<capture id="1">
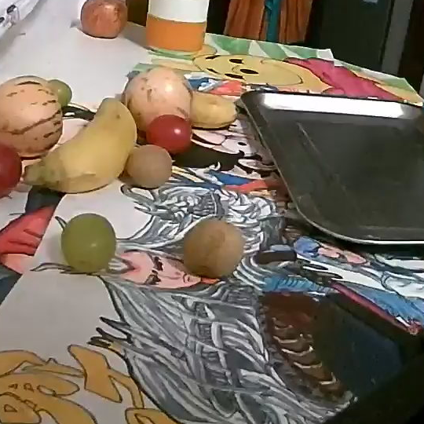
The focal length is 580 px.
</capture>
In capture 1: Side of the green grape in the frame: left.
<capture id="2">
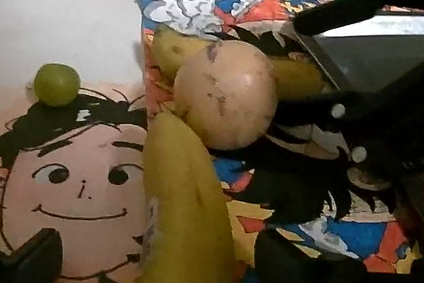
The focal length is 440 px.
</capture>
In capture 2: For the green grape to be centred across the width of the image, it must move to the right.
